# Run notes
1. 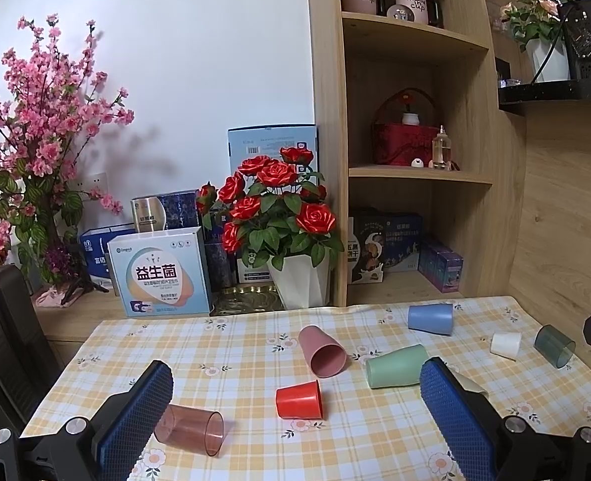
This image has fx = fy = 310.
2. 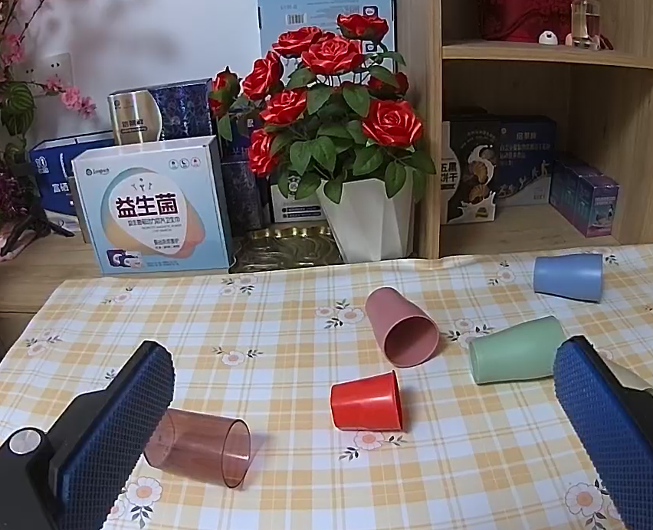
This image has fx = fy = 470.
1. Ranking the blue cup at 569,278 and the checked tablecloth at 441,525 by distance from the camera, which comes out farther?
The blue cup
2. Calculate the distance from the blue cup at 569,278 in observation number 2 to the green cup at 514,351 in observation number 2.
210 mm
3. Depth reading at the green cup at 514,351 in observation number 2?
497 mm
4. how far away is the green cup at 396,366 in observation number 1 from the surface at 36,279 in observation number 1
1383 mm
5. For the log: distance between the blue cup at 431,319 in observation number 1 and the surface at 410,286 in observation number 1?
333 mm
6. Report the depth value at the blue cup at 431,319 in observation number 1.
630 mm
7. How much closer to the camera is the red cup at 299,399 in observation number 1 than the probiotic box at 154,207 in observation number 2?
396 mm
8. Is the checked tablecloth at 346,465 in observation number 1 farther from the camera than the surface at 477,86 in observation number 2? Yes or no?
No
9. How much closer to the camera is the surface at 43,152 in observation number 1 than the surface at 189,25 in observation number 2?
395 mm
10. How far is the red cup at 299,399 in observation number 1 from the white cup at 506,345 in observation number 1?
453 mm
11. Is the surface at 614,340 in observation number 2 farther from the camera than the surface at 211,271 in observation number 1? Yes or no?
No
